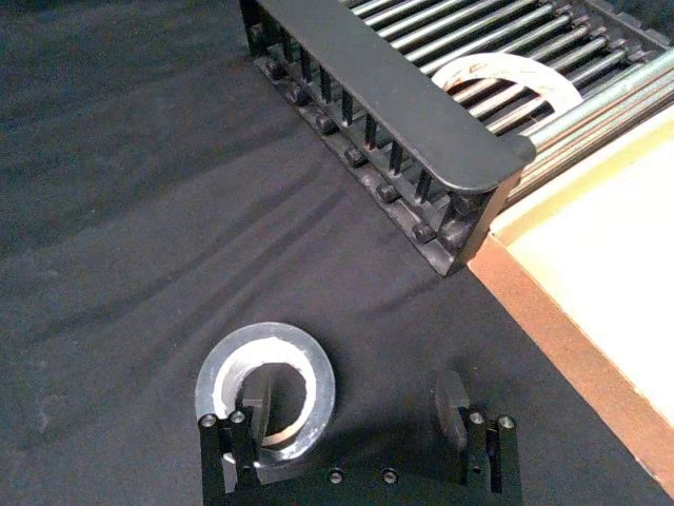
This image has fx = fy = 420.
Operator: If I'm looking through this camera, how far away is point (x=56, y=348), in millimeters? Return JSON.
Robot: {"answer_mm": 207}
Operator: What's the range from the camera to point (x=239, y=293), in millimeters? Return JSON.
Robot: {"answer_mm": 218}
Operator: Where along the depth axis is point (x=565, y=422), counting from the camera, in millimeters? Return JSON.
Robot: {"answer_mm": 185}
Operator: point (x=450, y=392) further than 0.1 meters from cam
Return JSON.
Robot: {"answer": true}
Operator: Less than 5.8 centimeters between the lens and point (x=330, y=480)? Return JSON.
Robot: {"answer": false}
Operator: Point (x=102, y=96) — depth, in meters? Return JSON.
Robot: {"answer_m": 0.290}
